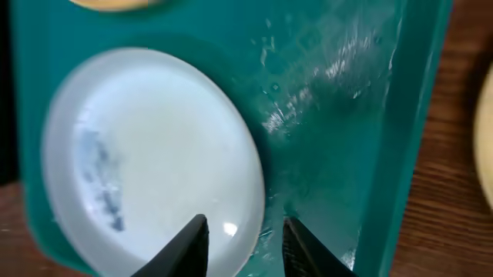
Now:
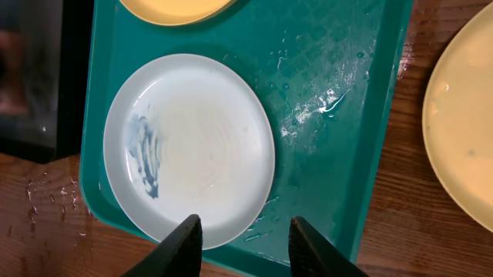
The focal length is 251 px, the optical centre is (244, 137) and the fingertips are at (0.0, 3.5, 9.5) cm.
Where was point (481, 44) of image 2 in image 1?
out of view
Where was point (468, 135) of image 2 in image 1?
out of view
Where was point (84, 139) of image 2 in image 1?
[26, 164]
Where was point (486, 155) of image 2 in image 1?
out of view
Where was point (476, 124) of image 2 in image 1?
out of view
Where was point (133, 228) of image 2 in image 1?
[91, 269]
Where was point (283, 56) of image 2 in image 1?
[268, 46]
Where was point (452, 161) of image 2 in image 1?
out of view
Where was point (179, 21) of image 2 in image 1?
[121, 5]
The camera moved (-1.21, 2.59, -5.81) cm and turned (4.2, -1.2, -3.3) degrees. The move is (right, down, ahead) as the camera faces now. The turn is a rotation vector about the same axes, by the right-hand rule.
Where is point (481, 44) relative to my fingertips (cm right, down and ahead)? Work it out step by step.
In image 1: out of view, so can't triangulate
Depth: about 16.8 cm
Right of the camera: about 16.0 cm
Down from the camera: about -6.3 cm
Offset = (right, down, depth) - fingertips = (16.0, -6.3, 16.8) - (0.0, 3.5, 9.5) = (16.0, -9.8, 7.3) cm
Between the fingers? no
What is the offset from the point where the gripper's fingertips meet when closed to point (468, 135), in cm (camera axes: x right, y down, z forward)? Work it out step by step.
In image 1: out of view, so can't triangulate
Depth: about 17.6 cm
Right of the camera: about 16.0 cm
Down from the camera: about -0.1 cm
Offset = (right, down, depth) - fingertips = (16.0, -0.1, 17.6) - (0.0, 3.5, 9.5) = (16.0, -3.6, 8.1) cm
Between the fingers? no
